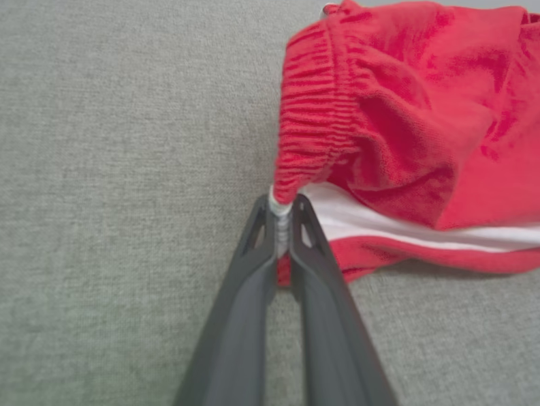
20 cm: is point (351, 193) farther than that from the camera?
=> No
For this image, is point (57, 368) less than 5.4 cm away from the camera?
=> No
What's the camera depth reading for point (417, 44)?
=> 14.8 cm
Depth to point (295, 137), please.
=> 9.4 cm
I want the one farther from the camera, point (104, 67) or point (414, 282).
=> Point (104, 67)
